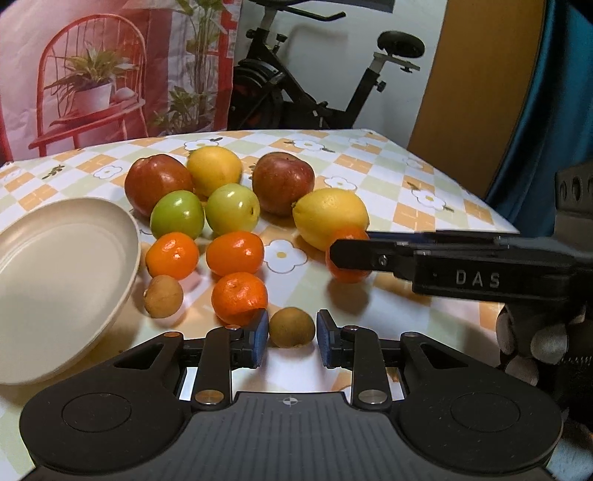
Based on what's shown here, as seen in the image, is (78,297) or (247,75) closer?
(78,297)

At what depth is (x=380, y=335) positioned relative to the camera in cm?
18.9

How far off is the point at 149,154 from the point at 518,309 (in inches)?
18.32

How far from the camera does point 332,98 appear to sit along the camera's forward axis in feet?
4.39

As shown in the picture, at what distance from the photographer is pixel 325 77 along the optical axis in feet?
4.23

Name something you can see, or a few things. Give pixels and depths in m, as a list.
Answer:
- large yellow lemon-like fruit [331, 217]: 0.217 m
- shallow cream plate [62, 281]: 0.170 m
- black exercise bike [290, 84]: 1.147 m
- yellow citrus [214, 170]: 0.265 m
- small brown round fruit [291, 327]: 0.152 m
- round orange mandarin [239, 297]: 0.160 m

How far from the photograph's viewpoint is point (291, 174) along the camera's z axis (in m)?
0.25

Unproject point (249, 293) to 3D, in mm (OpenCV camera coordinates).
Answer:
(-25, 25, 163)

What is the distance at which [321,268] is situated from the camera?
233mm

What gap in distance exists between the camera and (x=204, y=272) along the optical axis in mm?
212

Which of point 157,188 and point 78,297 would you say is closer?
point 78,297

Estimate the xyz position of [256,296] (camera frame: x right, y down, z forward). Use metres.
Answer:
(-0.021, 0.027, 0.164)

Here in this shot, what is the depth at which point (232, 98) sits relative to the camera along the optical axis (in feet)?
4.17

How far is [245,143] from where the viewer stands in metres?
0.43

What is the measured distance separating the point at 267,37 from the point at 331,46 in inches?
13.79

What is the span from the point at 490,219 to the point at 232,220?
15.50 inches

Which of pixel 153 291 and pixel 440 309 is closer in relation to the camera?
pixel 153 291

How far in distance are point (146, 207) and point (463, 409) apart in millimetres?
262
